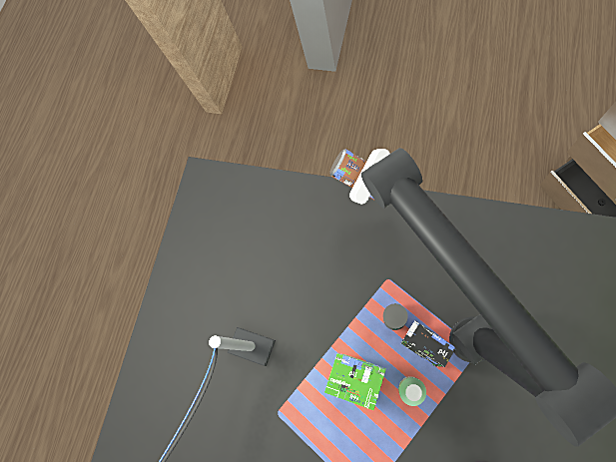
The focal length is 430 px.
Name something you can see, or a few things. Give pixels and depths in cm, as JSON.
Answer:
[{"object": "box", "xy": [355, 380], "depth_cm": 77.2}, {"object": "cylinder", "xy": [394, 316], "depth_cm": 90.8}, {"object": "bottle", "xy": [412, 391], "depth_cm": 80.5}]

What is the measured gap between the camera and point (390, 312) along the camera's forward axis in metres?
0.912

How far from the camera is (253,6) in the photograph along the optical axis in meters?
2.459

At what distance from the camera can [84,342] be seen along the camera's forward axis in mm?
2050

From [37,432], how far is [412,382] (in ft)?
6.064

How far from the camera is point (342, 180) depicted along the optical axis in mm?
932

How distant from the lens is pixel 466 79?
2.102 m

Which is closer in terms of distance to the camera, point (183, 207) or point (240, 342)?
point (240, 342)

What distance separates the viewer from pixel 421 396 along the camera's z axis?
81.8 cm

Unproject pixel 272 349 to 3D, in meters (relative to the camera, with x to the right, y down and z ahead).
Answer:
(-0.077, 0.266, 0.986)

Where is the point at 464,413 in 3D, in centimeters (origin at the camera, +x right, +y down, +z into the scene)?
(32.8, 38.1, 87.8)

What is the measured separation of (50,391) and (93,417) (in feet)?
0.781

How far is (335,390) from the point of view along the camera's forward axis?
2.536 feet

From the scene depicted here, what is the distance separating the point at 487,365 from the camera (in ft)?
2.938

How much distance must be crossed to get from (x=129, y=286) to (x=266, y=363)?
4.375 feet

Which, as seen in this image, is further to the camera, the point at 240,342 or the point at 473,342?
the point at 240,342

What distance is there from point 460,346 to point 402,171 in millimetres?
391
